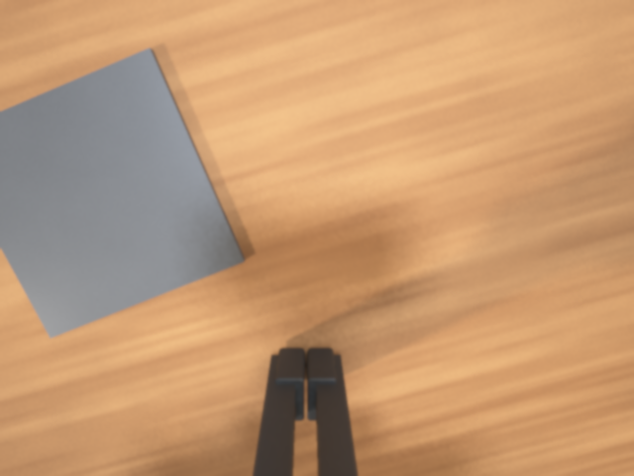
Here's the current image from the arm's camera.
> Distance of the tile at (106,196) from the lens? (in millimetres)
123 mm
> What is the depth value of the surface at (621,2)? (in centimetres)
11.8 cm
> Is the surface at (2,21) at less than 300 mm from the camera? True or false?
True
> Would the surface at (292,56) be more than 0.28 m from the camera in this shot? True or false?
False
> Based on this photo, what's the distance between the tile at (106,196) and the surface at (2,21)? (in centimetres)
5.3 cm
